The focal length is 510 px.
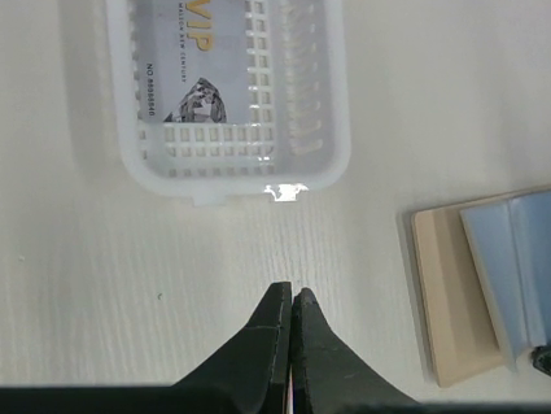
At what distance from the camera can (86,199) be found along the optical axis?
0.785ft

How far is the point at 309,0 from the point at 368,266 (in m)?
0.146

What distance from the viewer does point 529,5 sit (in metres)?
0.346

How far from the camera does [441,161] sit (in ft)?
1.016

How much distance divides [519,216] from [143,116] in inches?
9.44

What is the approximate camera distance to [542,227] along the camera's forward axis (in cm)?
33.0

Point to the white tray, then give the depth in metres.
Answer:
(339,118), 0.243 metres

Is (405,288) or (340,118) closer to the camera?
(340,118)

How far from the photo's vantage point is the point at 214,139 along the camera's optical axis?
0.262m

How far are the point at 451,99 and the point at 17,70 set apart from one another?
24.1cm

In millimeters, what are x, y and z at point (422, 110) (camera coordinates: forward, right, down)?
(308, 89, -58)

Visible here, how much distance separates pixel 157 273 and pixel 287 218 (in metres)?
0.073

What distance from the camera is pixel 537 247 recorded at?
325 millimetres

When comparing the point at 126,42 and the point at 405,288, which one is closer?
the point at 126,42

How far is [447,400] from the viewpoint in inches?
11.71

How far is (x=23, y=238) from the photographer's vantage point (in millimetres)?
229

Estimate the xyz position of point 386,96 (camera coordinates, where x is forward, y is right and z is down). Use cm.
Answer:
(30.1, 6.6, -6.5)

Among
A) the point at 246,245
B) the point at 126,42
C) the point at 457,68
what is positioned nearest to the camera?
the point at 126,42
